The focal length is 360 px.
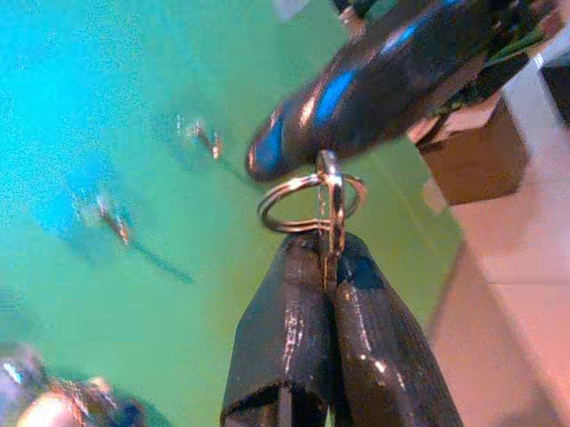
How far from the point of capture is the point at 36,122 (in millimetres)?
212

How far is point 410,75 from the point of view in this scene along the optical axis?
91mm

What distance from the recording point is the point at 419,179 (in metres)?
0.441

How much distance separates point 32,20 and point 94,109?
60 mm

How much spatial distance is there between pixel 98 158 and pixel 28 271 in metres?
0.077

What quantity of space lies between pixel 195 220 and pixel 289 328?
0.695 feet

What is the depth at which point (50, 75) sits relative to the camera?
8.66 inches

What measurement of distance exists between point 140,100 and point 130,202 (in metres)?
0.073

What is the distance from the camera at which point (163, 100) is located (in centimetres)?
26.1

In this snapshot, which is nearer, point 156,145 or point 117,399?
point 117,399

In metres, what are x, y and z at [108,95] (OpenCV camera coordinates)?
(-0.118, -0.078, 0.238)

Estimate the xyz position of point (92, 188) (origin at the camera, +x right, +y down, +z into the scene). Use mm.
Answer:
(-121, -16, 224)

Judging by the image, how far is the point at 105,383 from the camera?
8.14 inches

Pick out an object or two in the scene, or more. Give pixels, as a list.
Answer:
- silver metal key ring (313, 195)

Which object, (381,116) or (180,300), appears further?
(180,300)

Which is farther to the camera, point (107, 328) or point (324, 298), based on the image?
point (107, 328)

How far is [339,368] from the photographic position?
2.39 inches

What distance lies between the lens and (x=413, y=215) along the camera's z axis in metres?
0.420
